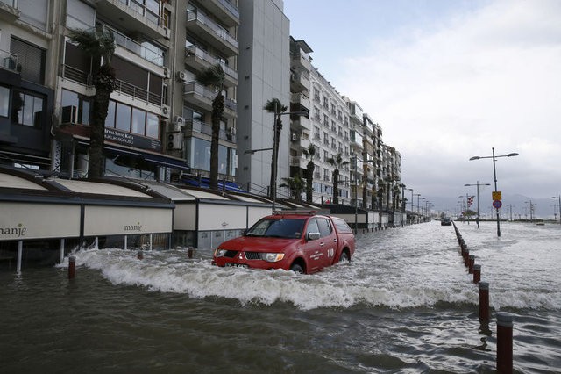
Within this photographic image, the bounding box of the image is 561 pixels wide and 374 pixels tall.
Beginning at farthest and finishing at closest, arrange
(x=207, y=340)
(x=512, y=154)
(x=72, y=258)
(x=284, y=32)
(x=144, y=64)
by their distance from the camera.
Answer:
(x=284, y=32) → (x=512, y=154) → (x=144, y=64) → (x=72, y=258) → (x=207, y=340)

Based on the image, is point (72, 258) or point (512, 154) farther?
point (512, 154)

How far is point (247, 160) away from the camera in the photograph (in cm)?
3888

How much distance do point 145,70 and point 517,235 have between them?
35.8 meters

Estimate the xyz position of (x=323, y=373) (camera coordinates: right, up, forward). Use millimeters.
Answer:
(460, -1977, 3992)

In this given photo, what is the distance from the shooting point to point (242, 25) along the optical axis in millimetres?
40656

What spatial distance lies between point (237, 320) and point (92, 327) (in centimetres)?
209

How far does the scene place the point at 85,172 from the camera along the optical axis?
21344 mm

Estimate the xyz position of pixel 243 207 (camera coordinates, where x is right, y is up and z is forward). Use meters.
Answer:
(-2.08, -1.15, 20.97)

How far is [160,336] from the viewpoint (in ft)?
16.7

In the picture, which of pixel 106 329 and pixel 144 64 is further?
pixel 144 64

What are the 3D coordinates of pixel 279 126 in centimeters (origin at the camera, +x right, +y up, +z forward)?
(-12, 538, 3372)

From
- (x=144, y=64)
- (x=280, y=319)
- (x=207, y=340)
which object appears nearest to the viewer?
(x=207, y=340)

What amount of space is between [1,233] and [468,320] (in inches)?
442

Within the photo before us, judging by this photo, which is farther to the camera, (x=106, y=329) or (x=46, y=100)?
(x=46, y=100)

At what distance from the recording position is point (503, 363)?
390 cm

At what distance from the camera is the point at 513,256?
17.0 metres

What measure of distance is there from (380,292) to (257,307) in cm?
244

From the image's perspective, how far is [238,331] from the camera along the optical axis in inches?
212

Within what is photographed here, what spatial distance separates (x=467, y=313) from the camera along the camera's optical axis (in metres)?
6.59

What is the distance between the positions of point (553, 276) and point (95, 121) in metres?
19.1

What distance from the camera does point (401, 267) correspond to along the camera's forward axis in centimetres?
1332

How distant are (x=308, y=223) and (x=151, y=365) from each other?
6.17 m
